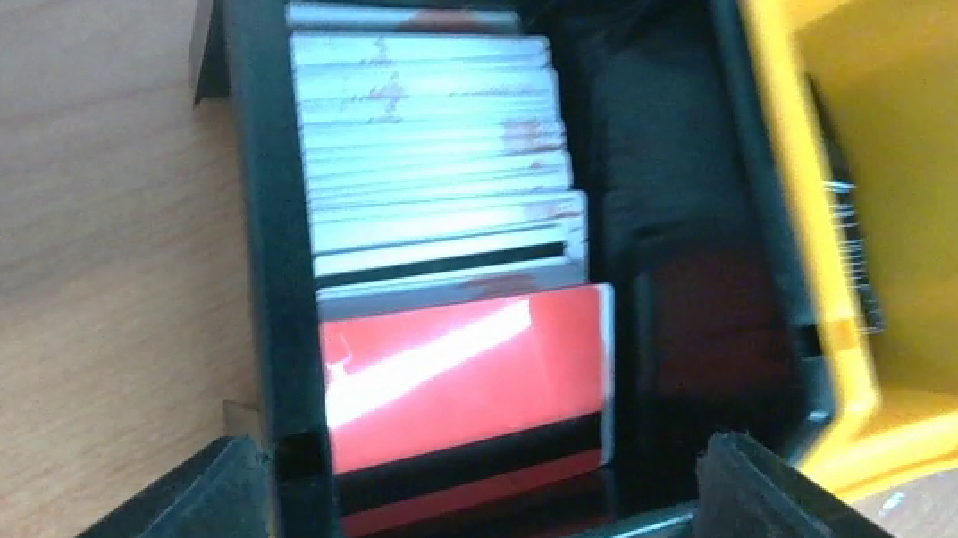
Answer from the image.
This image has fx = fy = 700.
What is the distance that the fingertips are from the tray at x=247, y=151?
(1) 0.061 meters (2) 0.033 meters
1
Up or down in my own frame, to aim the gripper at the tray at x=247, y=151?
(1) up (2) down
1
